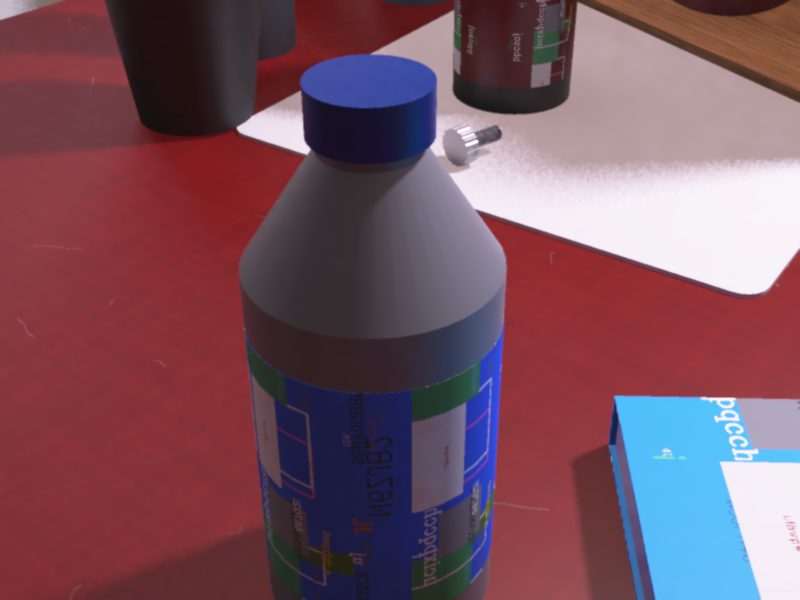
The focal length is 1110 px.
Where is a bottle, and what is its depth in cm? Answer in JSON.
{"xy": [374, 350], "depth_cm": 24.3}
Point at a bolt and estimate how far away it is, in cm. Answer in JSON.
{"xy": [467, 142], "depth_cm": 52.8}
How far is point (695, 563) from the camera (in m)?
0.30
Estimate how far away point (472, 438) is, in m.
0.27
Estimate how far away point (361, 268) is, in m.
0.24
